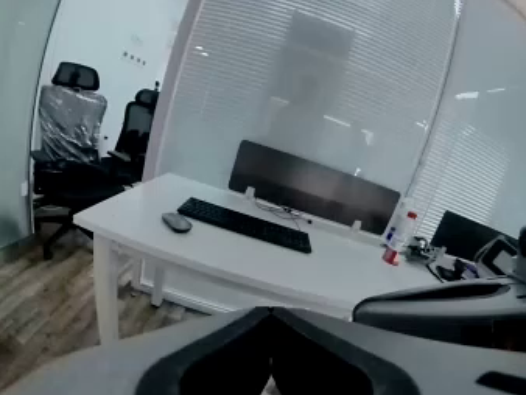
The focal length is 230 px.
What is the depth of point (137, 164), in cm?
178.0
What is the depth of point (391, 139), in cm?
101.8
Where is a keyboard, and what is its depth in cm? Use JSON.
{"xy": [210, 213], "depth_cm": 73.4}
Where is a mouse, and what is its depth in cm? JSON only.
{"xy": [171, 220], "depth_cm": 61.7}
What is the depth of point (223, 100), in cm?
100.7
